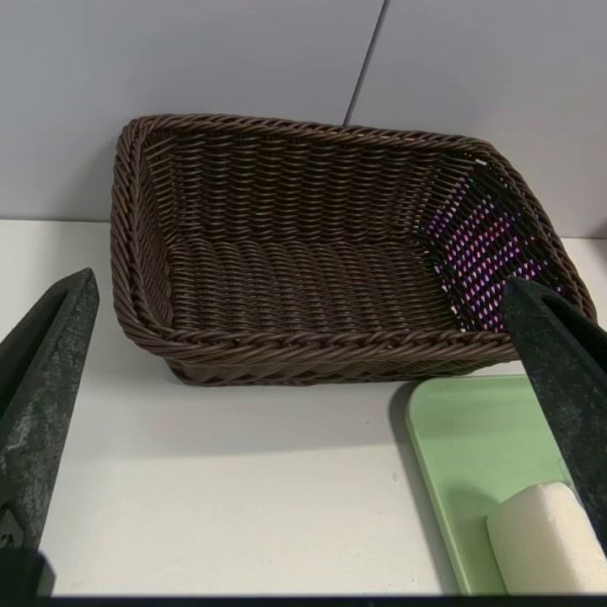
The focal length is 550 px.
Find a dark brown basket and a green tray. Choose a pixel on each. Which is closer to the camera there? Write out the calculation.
Dark brown basket: pixel (321, 243), depth ≈ 46.8 cm
Green tray: pixel (486, 449), depth ≈ 37.7 cm
Comparison: 37.7 < 46.8
Closer to the camera: green tray
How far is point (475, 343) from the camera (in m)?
0.310
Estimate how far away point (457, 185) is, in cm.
44.4
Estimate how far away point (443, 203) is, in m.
0.456
